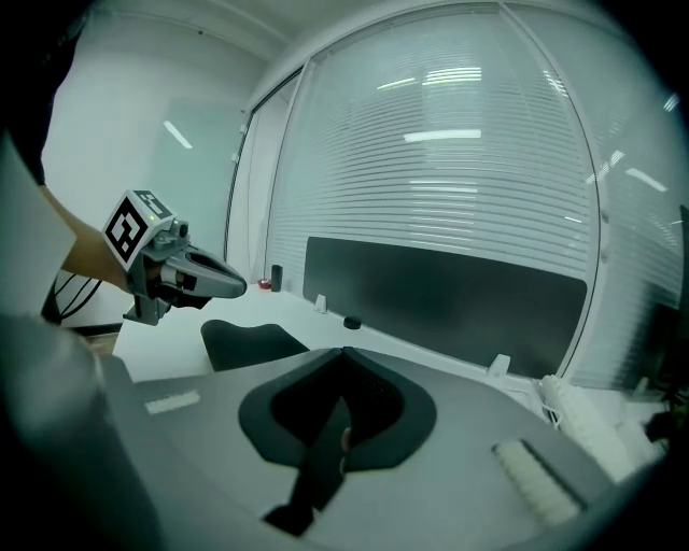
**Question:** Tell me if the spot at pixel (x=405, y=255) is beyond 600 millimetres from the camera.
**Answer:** Nope

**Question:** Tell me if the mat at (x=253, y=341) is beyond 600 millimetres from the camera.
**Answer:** Nope

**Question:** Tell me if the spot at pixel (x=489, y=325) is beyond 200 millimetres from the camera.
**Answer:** Yep

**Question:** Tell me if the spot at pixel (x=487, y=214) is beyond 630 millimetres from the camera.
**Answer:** Nope

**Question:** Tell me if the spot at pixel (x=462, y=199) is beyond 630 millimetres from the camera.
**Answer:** Nope

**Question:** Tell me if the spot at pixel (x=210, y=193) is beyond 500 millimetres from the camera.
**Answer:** Yep

